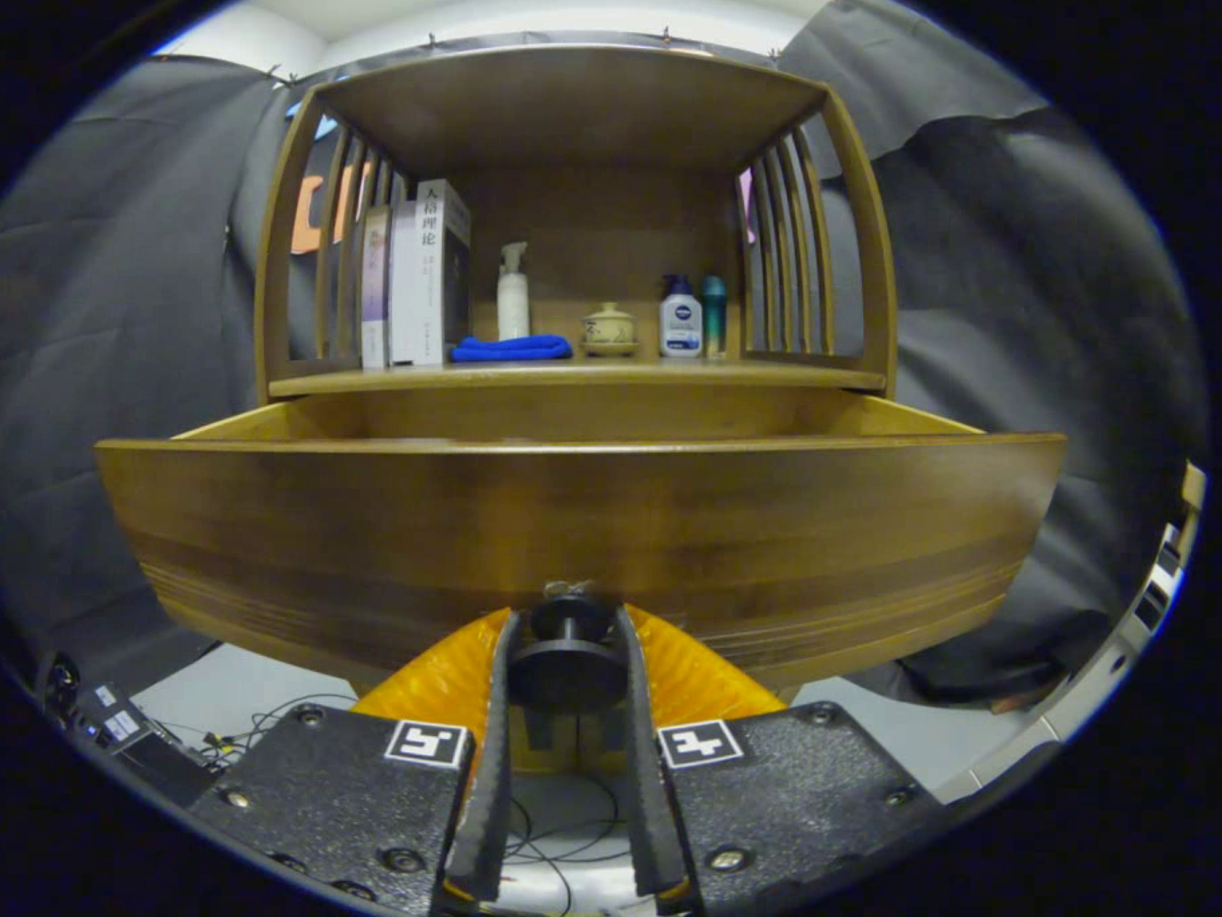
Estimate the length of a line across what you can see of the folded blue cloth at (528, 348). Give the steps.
Real size ≈ 14.3 cm
Opposite edges: (451, 351), (571, 347)
Apparent size = √((571 − 451)² + (351 − 347)²) = 120 px
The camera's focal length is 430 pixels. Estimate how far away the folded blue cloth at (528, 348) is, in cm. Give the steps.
Distance from the camera = focal length × real size / apparent size = 430 × 14.3 / 120 = 51.2 cm
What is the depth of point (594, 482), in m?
0.134
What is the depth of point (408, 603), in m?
0.145
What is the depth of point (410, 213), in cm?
42.9
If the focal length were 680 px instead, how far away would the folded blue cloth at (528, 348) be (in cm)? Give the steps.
Distance from the camera = focal length × real size / apparent size = 680 × 14.3 / 120 = 81.0 cm
